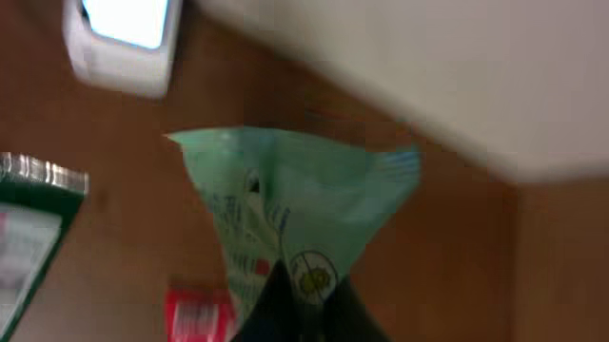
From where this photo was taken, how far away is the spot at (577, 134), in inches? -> 20.2
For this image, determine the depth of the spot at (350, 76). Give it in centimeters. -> 48.5
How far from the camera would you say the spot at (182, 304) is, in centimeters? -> 33.7
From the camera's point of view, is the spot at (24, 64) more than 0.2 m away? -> Yes.
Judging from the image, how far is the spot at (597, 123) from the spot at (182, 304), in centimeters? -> 64.4
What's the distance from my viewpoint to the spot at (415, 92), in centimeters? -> 49.8
